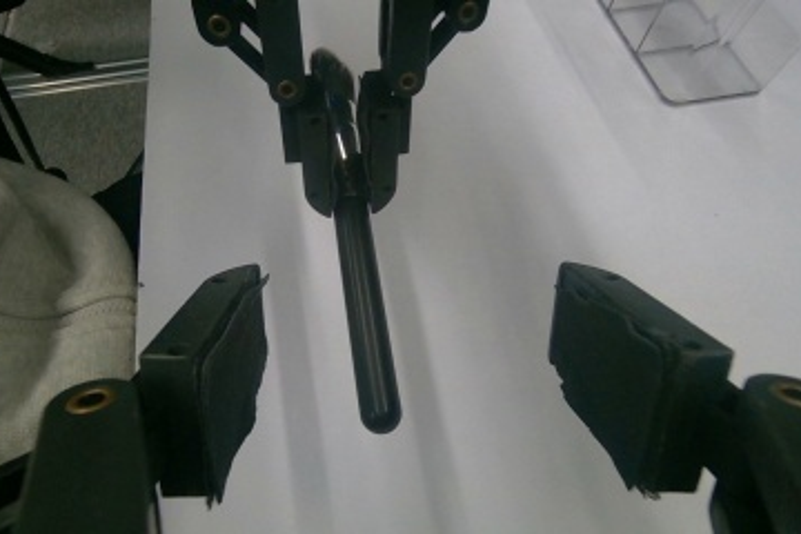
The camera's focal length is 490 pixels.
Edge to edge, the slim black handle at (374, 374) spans 1.1 centimeters.
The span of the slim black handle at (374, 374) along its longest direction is 7.4 centimeters.
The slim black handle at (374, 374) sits 13.4 centimeters from the camera.
